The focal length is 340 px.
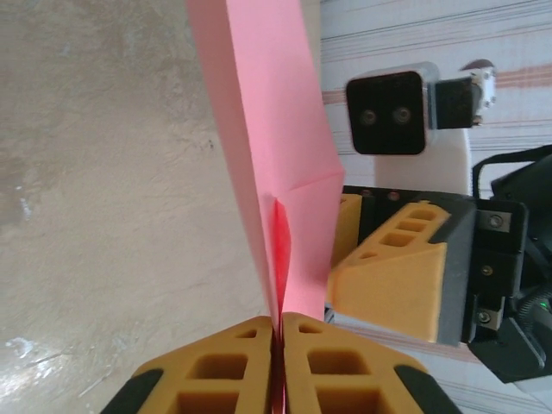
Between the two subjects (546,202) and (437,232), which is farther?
(546,202)

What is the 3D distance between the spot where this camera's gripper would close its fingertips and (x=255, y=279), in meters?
0.353

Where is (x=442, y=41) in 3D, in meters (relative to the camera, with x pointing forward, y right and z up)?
(0.596, 0.305, 0.292)

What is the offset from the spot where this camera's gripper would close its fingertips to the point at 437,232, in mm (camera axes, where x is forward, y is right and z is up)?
(26, 58, 24)

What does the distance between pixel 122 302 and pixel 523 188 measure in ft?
0.916

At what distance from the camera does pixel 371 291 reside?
4.33 inches

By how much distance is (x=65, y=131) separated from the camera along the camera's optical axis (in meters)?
0.207

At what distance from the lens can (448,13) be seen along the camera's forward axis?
586mm

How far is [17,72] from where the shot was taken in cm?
18.3

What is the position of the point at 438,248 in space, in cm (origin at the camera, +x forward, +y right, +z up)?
(10.9, 5.4, -1.4)

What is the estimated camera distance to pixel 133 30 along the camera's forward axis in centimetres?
25.0

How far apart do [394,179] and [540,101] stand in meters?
0.555

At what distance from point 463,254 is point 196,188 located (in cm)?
24.7

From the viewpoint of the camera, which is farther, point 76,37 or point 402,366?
point 76,37

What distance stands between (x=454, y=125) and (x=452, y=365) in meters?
0.702

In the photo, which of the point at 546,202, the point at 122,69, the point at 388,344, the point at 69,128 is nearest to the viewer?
the point at 546,202

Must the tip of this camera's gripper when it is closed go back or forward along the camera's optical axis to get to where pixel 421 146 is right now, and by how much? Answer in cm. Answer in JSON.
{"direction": "forward", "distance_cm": 6.5}

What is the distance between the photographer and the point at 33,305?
7.63 inches

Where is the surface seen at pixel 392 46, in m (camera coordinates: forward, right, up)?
(0.631, 0.226, 0.300)

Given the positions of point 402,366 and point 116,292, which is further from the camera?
point 116,292

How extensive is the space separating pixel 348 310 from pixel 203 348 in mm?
56

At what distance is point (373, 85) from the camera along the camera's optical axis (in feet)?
0.522

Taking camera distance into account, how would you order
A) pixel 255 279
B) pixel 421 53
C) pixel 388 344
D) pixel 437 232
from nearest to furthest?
pixel 437 232 < pixel 255 279 < pixel 421 53 < pixel 388 344

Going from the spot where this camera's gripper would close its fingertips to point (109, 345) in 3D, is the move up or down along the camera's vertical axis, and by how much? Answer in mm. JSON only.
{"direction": "down", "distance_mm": 68}

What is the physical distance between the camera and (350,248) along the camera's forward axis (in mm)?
166

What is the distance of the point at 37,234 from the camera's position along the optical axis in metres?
0.195

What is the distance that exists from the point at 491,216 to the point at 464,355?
661 millimetres
